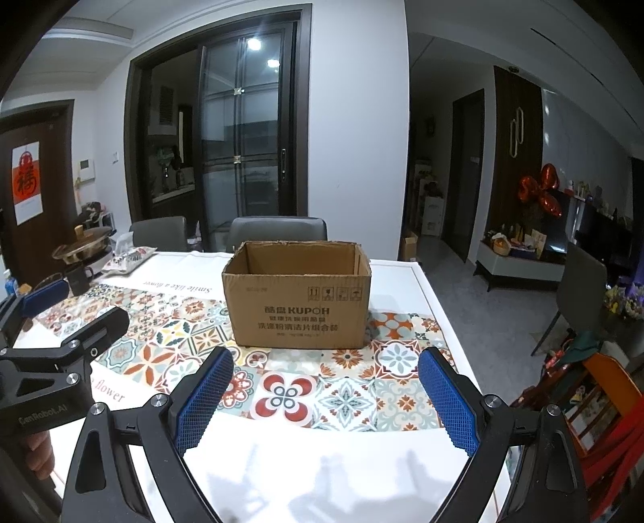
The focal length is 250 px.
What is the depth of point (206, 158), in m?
1.502
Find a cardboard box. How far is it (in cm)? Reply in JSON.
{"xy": [292, 295], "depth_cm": 37.6}
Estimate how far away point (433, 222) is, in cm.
342.9
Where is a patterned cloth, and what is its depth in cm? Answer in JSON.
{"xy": [370, 387], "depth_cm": 35.9}
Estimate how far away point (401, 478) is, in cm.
22.0
